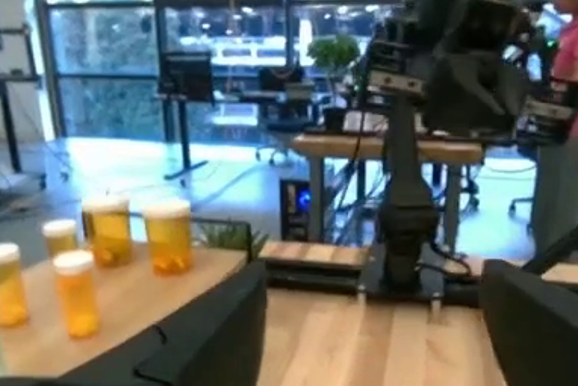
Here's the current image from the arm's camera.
1. how far is the white cap at x=73, y=262 in front of gripper along the direction its pointing
22.1 centimetres
2. How much do the fingers need to go left or right to get in line with the white cap at x=73, y=262?
Left: 19.7 centimetres
